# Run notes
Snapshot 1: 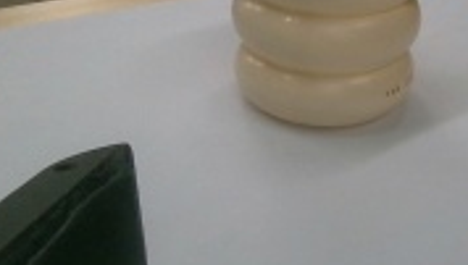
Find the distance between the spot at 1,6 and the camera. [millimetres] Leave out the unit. 1487
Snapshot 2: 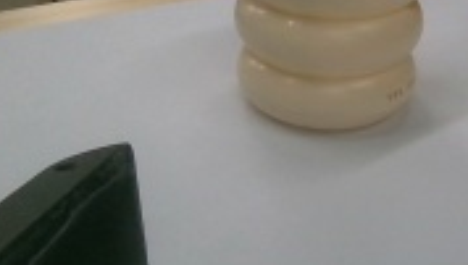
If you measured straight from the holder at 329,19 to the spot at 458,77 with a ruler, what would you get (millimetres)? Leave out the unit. 131
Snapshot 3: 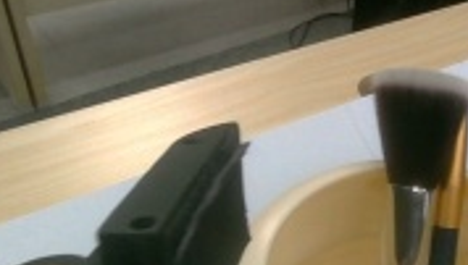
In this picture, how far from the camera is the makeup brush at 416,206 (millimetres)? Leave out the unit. 141
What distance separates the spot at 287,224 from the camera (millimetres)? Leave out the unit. 144
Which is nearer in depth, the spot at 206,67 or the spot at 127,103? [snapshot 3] spot at 127,103
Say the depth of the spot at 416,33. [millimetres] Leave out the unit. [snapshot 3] 472
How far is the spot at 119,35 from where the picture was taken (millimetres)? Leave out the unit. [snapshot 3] 1664
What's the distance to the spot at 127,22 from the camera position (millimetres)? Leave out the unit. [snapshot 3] 1688
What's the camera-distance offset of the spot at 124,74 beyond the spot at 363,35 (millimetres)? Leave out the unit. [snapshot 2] 99
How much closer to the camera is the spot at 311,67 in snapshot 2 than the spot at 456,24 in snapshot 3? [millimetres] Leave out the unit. 202
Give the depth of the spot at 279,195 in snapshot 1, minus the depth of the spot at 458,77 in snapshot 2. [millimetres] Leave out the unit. -87
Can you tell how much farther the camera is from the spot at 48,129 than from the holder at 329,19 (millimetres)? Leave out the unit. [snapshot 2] 55
